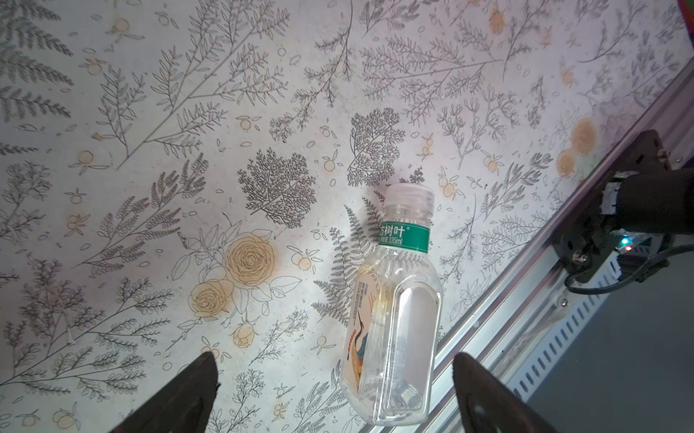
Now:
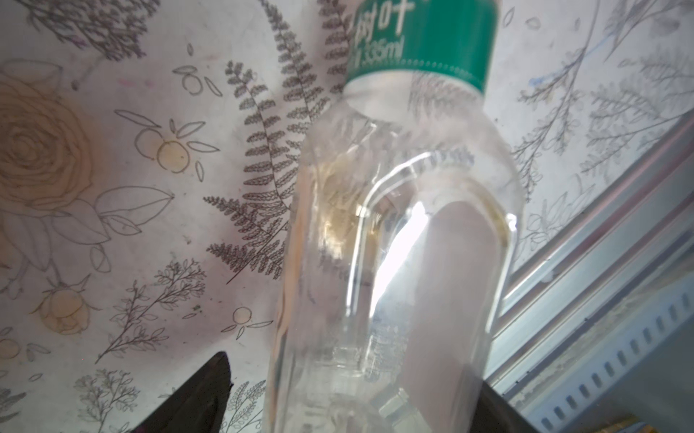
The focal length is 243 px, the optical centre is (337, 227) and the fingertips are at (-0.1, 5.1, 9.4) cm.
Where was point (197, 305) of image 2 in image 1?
[301, 334]
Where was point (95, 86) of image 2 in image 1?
[282, 237]
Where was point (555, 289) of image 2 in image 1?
[481, 331]
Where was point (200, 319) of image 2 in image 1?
[302, 342]
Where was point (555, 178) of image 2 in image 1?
[470, 272]
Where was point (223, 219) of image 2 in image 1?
[320, 291]
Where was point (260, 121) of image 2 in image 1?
[340, 249]
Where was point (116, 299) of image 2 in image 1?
[267, 329]
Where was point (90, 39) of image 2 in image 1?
[284, 221]
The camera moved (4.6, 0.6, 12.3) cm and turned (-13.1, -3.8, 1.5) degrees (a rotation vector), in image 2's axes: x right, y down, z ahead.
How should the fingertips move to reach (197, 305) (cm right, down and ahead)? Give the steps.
Same point in image 1: (301, 334)
Lens distortion: small
Without the rotation = (301, 334) rotated by (13.1, 3.8, -1.5) degrees = (321, 273)
Disparity in x = 321 - 197 = 124 px
Pixels from centre = 321 - 337 = -16 px
Depth = (focal length × move right - pixels from centre × move ahead) / disparity = (243 × 4.6 - (-16) × 12.3) / 124 = (1117.8 - (-196.8)) / 124 = 1314.6 / 124 = 10.6 cm
Right of the camera ≈ -6.1 cm
Down from the camera ≈ 3.2 cm
From the fingertips = (right, down, depth) - fingertips = (-6.1, 3.2, 10.6) - (-0.1, 5.1, 9.4) = (-6.0, -1.9, 1.2) cm
Between the fingers? no
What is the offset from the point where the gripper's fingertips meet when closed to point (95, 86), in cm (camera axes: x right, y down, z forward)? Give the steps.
Same point in image 1: (282, 237)
Lens distortion: small
Without the rotation = (282, 237) rotated by (13.1, 3.8, -1.5) degrees = (298, 182)
Disparity in x = 298 - 95 = 203 px
Pixels from centre = 298 - 337 = -39 px
Depth = (focal length × move right - pixels from centre × move ahead) / disparity = (243 × 4.6 - (-39) × 12.3) / 203 = (1117.8 - (-479.7)) / 203 = 1597.5 / 203 = 7.9 cm
Right of the camera ≈ -7.8 cm
Down from the camera ≈ -4.3 cm
From the fingertips = (right, down, depth) - fingertips = (-7.8, -4.3, 7.9) - (-0.1, 5.1, 9.4) = (-7.7, -9.4, -1.5) cm
Between the fingers? no
